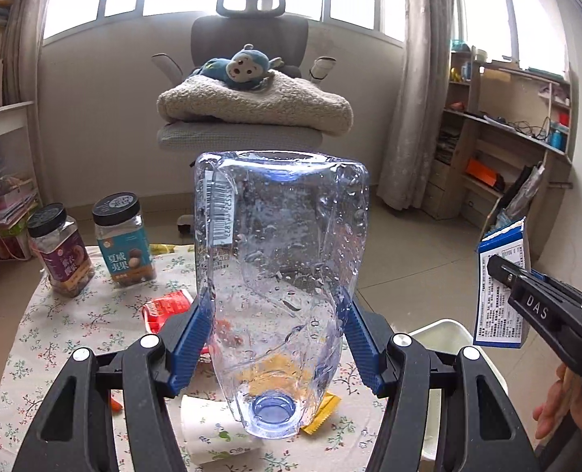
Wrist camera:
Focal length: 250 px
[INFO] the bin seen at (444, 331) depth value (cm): 39.4
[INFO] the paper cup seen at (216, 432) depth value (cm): 18.7
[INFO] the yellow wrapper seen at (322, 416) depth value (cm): 24.0
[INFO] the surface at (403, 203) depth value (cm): 138.4
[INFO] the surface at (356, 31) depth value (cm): 104.3
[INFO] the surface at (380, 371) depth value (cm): 6.9
